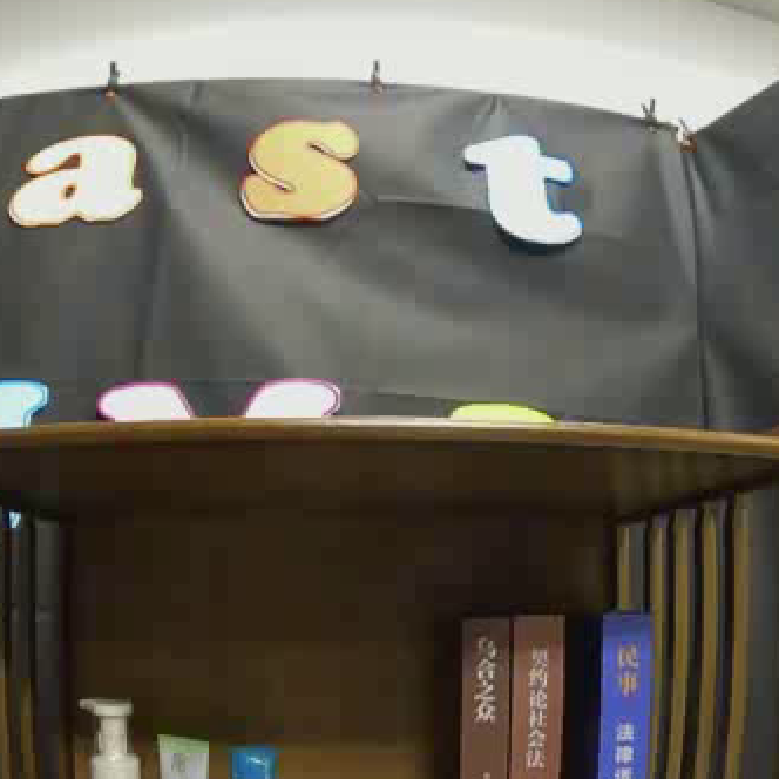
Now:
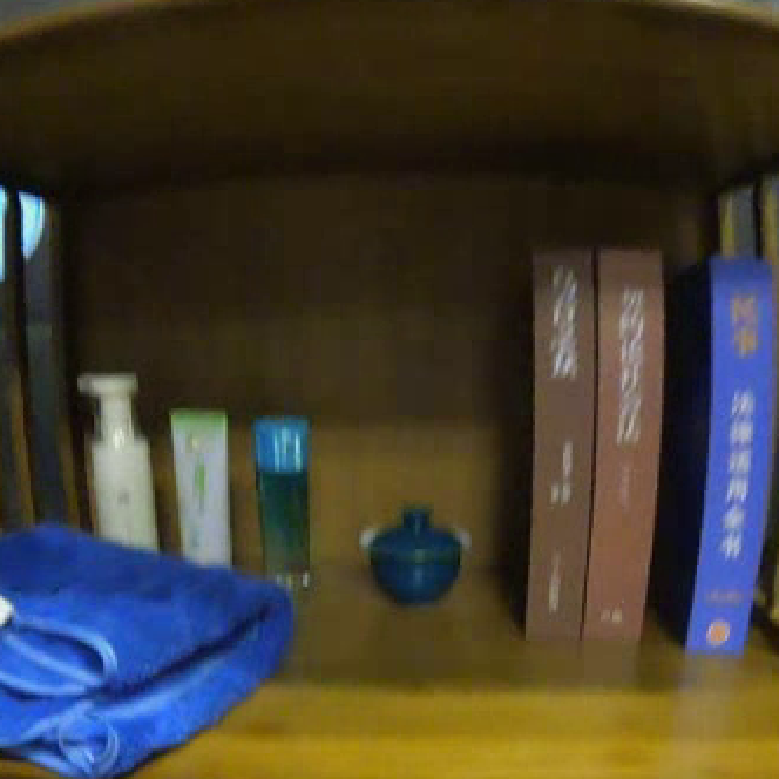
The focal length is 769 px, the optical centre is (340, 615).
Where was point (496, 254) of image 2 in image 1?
[432, 600]
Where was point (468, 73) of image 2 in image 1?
[421, 473]
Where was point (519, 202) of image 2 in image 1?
[453, 539]
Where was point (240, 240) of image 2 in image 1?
[216, 571]
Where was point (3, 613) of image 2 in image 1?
out of view
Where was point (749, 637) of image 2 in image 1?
out of view
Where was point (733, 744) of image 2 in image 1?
out of view
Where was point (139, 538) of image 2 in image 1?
out of view
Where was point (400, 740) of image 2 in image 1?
out of view
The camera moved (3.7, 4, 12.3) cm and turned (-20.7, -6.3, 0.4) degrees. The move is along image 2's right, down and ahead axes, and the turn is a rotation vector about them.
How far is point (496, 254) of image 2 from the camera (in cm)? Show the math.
In image 1: (432, 600)
Lens distortion: too large to triangulate
Depth by eye ≈ 51.7 cm
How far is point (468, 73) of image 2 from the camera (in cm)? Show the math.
In image 1: (421, 473)
Lens distortion: too large to triangulate
Depth by eye ≈ 28.6 cm
